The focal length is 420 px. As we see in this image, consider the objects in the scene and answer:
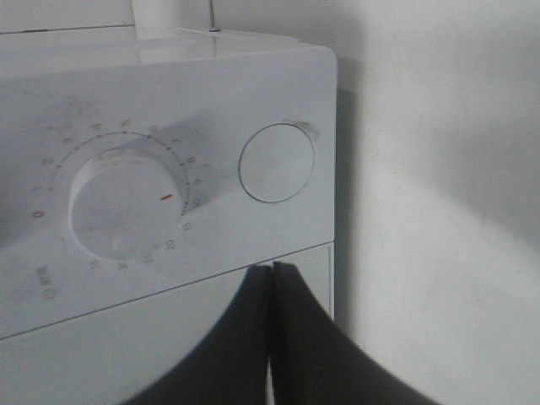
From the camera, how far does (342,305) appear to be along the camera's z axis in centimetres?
24.9

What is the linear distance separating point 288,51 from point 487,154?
85 mm

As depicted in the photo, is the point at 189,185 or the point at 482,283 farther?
the point at 189,185

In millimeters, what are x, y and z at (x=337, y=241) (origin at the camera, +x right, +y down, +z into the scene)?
(39, 32, 241)

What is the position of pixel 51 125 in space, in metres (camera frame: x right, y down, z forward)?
(-0.074, -0.021, 0.144)

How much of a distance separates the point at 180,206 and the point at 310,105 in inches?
2.75

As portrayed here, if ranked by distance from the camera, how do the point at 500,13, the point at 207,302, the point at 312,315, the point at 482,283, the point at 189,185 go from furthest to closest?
the point at 207,302 → the point at 189,185 → the point at 482,283 → the point at 500,13 → the point at 312,315

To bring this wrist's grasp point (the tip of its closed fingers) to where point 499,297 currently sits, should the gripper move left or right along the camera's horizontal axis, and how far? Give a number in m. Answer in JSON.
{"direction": "right", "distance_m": 0.075}

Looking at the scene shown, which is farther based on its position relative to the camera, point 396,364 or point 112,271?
point 396,364

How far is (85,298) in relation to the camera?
0.17 metres

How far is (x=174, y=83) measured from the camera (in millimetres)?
155

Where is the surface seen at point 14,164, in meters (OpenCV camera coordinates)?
(-0.086, -0.007, 0.143)

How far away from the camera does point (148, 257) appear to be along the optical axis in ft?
0.57

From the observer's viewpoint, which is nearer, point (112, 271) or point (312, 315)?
point (312, 315)

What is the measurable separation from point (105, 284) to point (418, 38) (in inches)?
6.07

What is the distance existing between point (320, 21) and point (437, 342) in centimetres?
16.1

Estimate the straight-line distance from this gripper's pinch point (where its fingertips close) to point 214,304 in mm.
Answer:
84

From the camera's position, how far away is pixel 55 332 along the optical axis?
0.17 meters

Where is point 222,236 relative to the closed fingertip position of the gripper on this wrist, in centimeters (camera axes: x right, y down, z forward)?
(-2.1, -0.9, 6.4)

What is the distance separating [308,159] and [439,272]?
71 millimetres

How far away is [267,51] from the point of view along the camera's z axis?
16.9 cm

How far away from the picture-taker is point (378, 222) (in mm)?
199

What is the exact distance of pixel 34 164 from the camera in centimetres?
14.6

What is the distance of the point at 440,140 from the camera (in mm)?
153

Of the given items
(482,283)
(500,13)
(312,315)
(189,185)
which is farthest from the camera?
(189,185)

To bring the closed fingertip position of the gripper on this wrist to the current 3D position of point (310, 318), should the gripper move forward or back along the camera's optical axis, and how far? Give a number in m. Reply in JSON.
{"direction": "back", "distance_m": 0.034}

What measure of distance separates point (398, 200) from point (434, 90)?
5.0 centimetres
